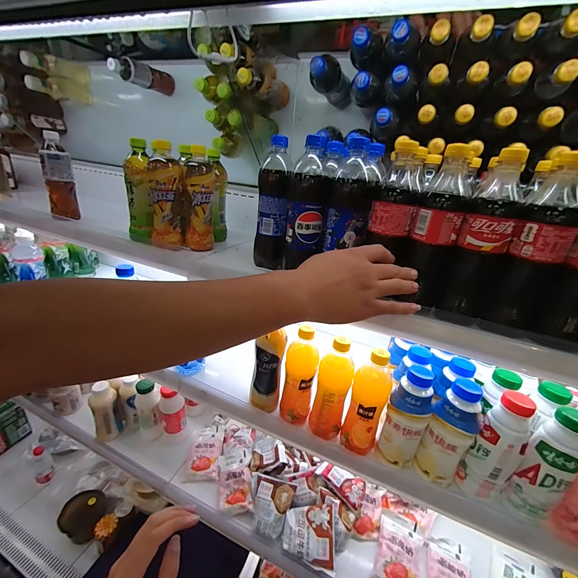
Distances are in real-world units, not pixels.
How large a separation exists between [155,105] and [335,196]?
1.315m

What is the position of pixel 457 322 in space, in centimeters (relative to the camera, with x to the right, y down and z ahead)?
(26.3, 5.2, 43.4)

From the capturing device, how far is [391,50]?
542 millimetres

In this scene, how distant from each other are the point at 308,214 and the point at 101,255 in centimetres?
106.4

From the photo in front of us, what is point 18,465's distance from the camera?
1.106m

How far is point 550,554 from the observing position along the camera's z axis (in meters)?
0.438

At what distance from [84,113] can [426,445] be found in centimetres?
157.7

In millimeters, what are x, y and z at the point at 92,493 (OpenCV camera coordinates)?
(-677, 703, 959)

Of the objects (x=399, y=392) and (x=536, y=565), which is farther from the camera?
(x=536, y=565)

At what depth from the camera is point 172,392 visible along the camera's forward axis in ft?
2.398

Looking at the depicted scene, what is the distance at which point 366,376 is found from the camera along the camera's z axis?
1.522ft

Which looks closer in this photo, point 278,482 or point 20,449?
point 278,482

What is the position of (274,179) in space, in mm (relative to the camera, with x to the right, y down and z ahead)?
(-26, -201, 510)

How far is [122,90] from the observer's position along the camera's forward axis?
3.881 feet

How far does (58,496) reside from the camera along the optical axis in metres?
0.971

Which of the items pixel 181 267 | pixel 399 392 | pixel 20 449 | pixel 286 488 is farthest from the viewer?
pixel 20 449

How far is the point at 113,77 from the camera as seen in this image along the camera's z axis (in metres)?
1.130

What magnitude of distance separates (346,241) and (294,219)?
9.4 cm

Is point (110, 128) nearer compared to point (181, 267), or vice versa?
point (181, 267)

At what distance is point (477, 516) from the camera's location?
1.579ft

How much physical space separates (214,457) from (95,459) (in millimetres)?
694

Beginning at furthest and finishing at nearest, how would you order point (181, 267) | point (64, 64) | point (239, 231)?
point (64, 64), point (239, 231), point (181, 267)

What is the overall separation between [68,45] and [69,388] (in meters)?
2.113
